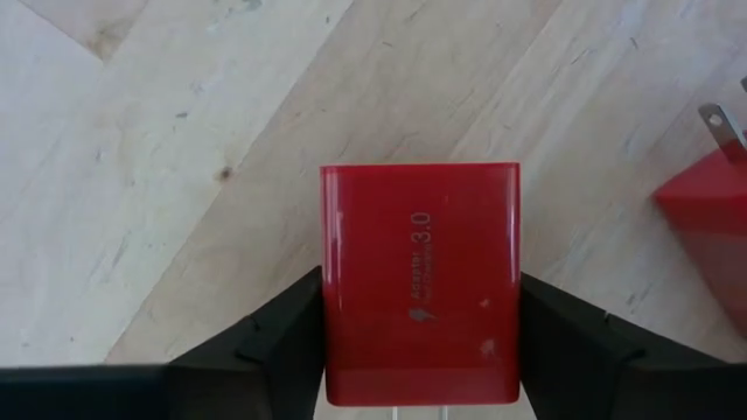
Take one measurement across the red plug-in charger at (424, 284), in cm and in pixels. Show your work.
True size ≈ 4.3 cm
Opposite edges: (323, 286), (517, 283)
Size in pixels = √((517 - 323)² + (286 - 283)²) = 194 px
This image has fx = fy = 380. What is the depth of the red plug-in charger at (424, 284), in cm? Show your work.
Depth = focal length × true size / size in pixels = 380 × 4.3 / 194 = 8.4 cm
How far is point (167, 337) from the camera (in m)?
0.108
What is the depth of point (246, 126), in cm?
10.0
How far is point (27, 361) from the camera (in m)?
0.111
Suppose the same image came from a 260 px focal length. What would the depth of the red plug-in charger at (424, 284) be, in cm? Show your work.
Depth = focal length × true size / size in pixels = 260 × 4.3 / 194 = 5.8 cm
